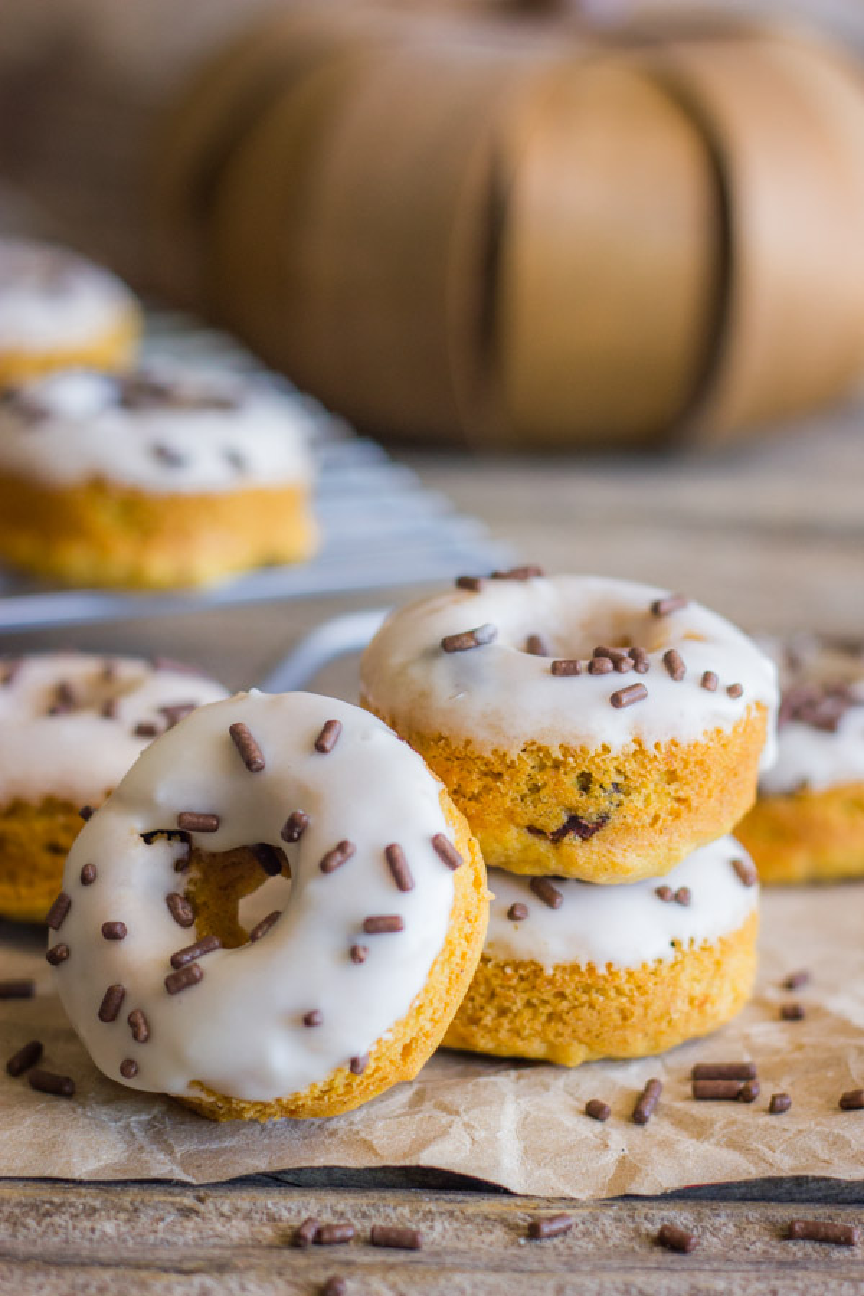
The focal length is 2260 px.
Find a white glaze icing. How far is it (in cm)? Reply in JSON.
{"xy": [543, 697], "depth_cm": 34.9}
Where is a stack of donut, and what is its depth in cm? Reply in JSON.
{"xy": [591, 801], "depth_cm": 34.7}
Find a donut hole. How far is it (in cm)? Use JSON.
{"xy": [235, 890], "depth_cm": 35.4}
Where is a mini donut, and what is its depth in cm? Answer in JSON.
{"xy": [316, 929], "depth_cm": 32.7}
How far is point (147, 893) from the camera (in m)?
0.341
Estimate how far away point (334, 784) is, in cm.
33.7
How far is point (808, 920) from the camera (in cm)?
42.0
